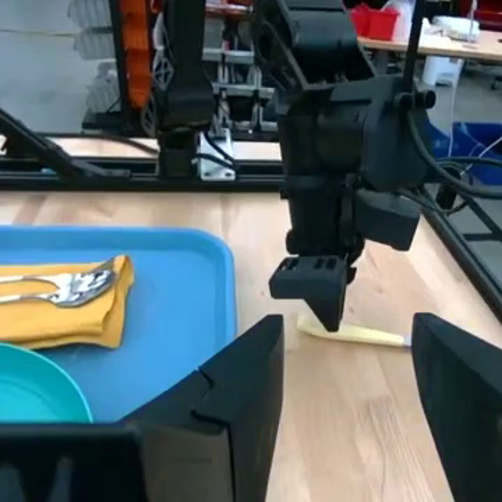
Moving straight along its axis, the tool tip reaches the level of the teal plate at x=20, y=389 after 19.6 centimeters.
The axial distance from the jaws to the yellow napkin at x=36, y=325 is 24.6 centimeters.
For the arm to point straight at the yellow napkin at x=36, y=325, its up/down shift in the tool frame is 14.0 centimeters down.
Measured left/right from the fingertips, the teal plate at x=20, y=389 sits 23.5 centimeters left.
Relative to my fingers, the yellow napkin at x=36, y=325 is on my left.
